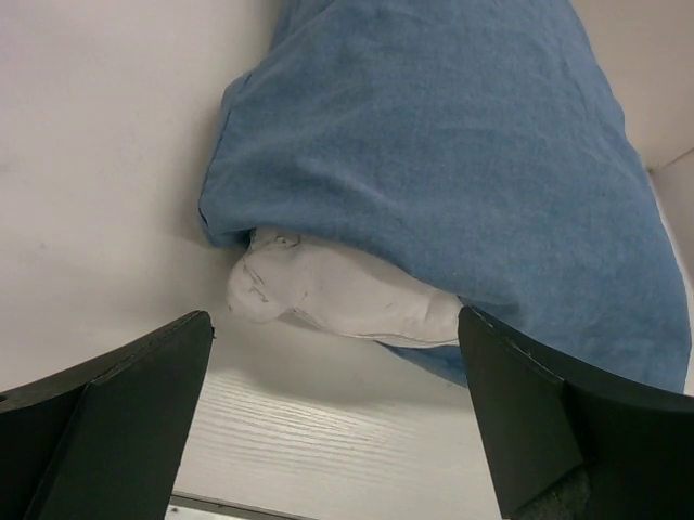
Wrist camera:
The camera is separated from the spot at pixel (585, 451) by 2.7 in.
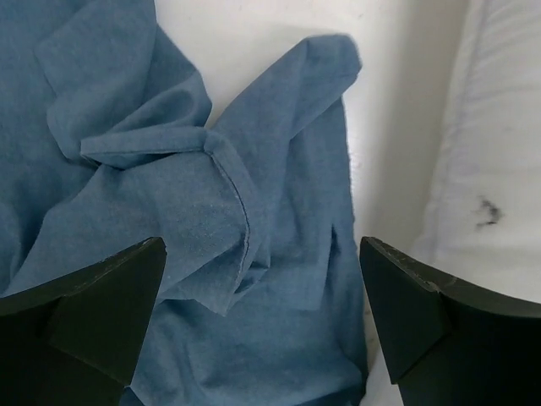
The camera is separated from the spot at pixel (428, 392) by 3.4 in.
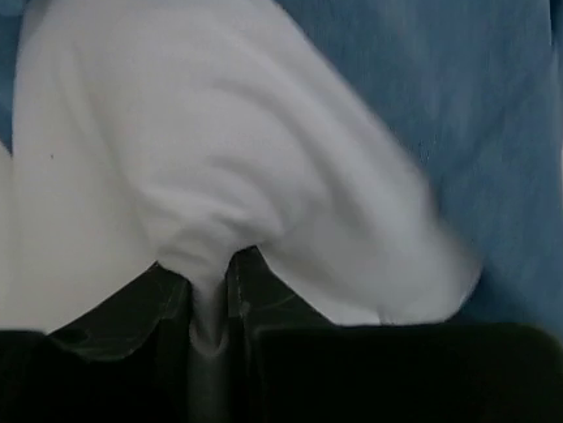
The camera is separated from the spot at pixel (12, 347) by 1.3 in.
